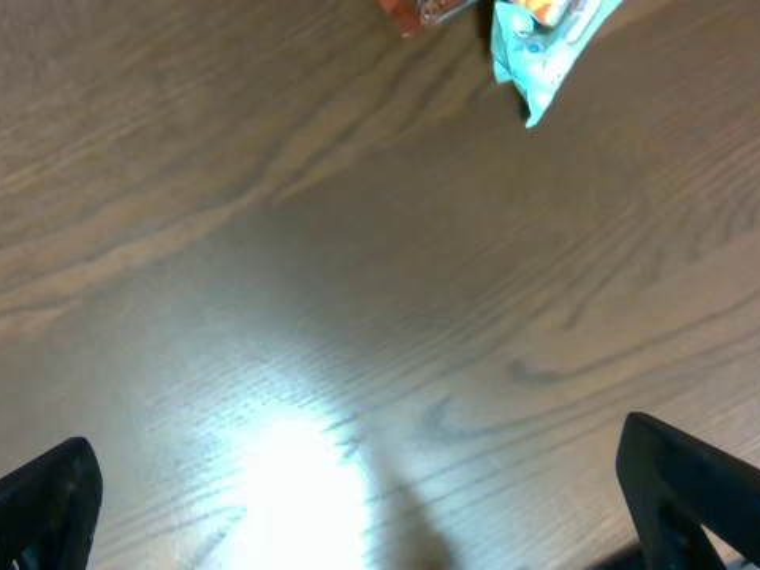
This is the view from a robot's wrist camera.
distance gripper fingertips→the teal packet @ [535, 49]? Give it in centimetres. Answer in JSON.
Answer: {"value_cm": 29.5}
